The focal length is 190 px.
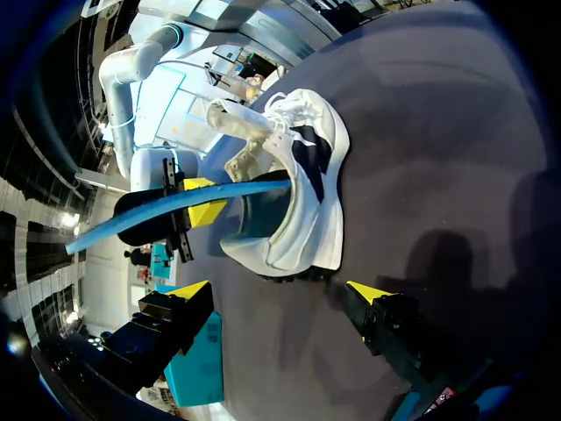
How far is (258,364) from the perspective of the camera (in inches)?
9.92

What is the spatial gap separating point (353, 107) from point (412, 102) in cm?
9.3

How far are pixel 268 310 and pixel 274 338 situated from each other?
0.158 ft

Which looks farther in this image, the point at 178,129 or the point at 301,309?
the point at 178,129

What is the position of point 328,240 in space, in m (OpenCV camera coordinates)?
(0.053, 0.028, 0.193)

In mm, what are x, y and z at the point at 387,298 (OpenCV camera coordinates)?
(48, 37, 66)

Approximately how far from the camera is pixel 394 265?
0.492 ft

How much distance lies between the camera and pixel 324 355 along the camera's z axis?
0.569 feet

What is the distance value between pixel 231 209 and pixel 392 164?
373mm

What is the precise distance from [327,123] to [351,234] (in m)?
0.140

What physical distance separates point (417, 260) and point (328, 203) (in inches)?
4.48

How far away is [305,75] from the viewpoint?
343 mm

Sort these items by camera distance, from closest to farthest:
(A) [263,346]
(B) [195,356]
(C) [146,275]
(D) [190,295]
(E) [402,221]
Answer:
(D) [190,295] → (E) [402,221] → (A) [263,346] → (B) [195,356] → (C) [146,275]

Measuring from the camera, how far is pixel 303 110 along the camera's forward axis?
21.5 cm

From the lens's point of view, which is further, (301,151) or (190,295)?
(301,151)

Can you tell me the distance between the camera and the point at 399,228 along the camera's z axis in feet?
0.508

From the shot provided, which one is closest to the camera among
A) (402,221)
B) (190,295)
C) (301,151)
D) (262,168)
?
(190,295)

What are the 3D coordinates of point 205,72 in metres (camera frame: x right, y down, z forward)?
(-1.193, -2.309, 2.172)

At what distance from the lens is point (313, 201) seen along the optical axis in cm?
17.9

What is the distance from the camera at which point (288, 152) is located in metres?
0.174

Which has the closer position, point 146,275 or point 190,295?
point 190,295

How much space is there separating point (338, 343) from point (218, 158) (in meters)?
0.682

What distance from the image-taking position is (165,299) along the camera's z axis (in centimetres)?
6.4
